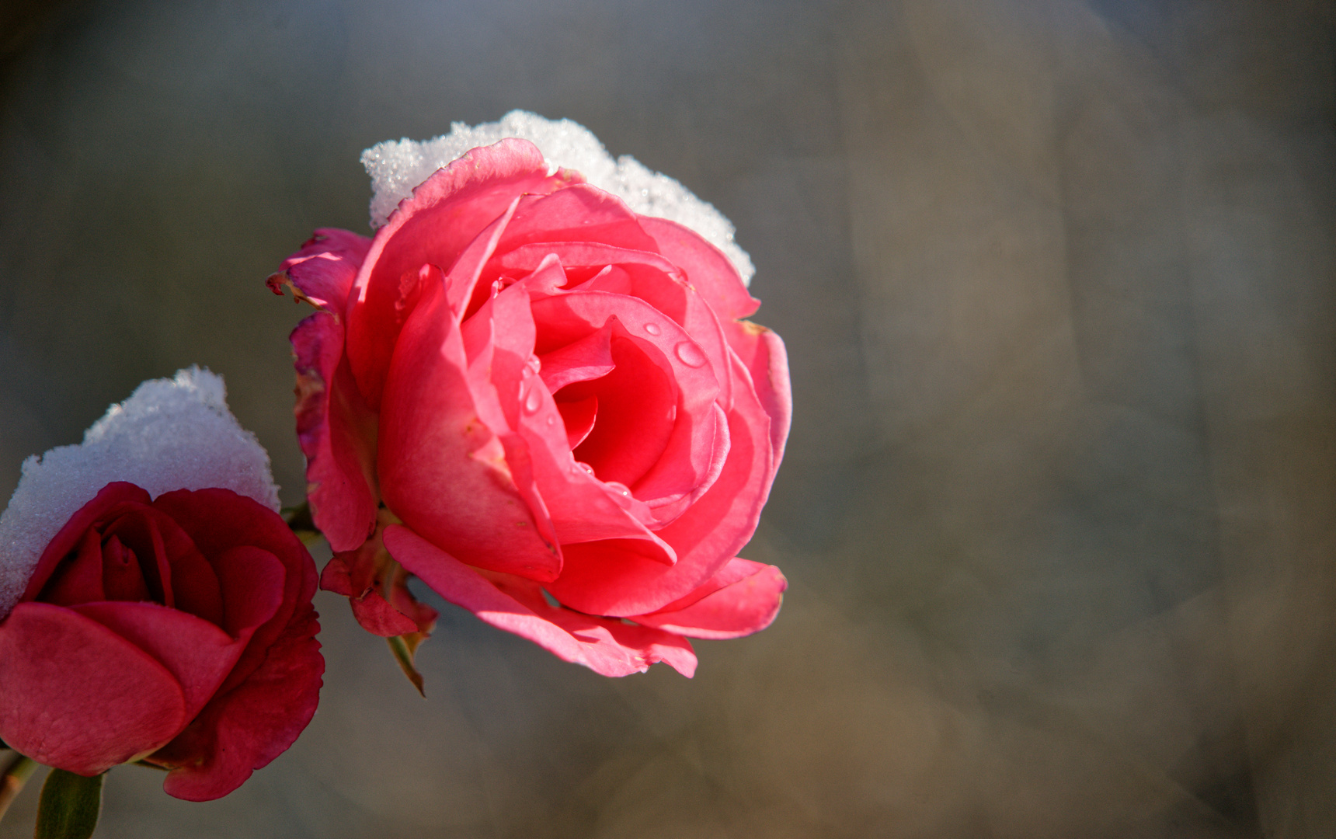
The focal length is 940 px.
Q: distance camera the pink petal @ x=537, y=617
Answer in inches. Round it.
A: about 4 in
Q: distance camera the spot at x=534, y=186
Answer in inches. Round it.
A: about 5 in
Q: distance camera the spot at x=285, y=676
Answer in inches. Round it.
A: about 5 in
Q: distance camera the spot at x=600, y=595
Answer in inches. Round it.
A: about 5 in
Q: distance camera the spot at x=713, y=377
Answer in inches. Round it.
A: about 5 in
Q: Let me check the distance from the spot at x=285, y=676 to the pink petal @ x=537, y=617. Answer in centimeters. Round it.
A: about 3 cm
